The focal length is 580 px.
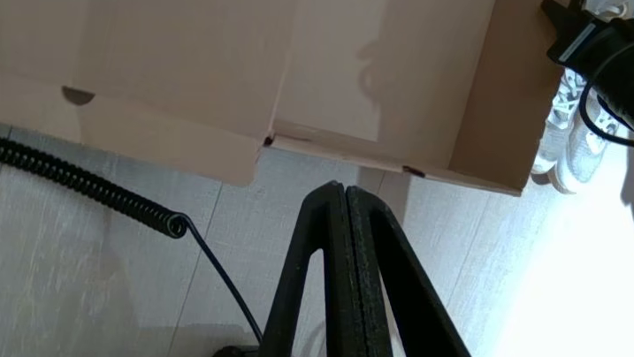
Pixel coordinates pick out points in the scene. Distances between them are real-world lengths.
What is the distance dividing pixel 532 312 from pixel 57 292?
76.2 cm

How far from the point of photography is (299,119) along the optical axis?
0.630m

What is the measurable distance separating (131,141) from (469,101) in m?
0.443

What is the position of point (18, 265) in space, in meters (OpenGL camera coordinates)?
(-0.284, -0.083, -0.529)

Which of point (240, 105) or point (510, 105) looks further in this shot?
point (510, 105)

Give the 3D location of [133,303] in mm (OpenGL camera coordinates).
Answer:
(-195, -133, -593)

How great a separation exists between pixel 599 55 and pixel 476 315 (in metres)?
0.461

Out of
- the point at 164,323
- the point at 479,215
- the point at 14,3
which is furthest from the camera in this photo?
the point at 479,215

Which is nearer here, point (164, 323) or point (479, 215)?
point (164, 323)

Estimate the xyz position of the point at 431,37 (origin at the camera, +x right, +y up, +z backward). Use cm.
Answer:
(13.4, 16.5, -70.1)

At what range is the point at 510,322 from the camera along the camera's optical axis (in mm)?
947

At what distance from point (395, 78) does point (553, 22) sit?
0.572ft

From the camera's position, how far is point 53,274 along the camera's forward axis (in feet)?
1.796

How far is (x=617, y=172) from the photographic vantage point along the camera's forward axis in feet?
3.302

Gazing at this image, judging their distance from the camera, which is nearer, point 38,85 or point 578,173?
point 38,85

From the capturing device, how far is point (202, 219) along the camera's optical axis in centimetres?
60.7

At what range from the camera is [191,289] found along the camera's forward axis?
0.622 metres

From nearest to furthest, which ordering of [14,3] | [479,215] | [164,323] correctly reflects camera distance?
[14,3]
[164,323]
[479,215]

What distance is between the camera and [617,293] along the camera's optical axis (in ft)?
3.653

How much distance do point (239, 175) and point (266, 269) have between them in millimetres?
213

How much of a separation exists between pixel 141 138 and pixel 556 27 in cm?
44.5

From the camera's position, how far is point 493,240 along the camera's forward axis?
2.850 feet

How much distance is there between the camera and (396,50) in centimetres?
67.9
